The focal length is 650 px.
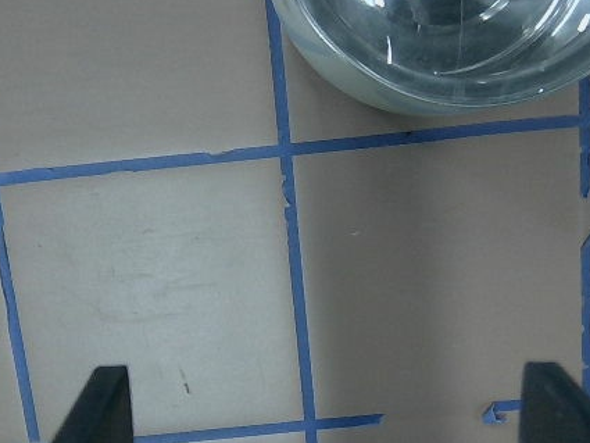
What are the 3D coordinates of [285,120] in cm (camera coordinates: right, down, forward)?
(-0.8, -8.1, 51.6)

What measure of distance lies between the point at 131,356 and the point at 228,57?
0.852ft

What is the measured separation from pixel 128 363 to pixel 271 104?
0.25m

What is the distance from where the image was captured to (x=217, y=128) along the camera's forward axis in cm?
51.5

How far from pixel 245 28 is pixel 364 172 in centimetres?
14.7

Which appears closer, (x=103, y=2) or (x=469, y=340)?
(x=103, y=2)

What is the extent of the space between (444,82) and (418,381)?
279 millimetres

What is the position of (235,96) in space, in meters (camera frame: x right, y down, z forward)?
(-0.047, -0.099, 0.511)

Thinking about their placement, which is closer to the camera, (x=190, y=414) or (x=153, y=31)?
(x=153, y=31)

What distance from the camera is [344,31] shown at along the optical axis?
38.4cm

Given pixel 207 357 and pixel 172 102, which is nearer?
pixel 172 102

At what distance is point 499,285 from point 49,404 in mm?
394

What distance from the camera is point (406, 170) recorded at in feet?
1.72

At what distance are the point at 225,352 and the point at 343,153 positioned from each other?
19.3 centimetres

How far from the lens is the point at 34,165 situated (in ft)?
1.69

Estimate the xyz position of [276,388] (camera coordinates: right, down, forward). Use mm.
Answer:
(-16, 142, 554)

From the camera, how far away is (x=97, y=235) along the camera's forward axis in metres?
0.53

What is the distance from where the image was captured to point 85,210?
0.52m

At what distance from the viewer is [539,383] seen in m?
0.14

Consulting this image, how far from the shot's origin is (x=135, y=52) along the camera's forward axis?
1.651 ft

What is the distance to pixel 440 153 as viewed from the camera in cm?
52.4
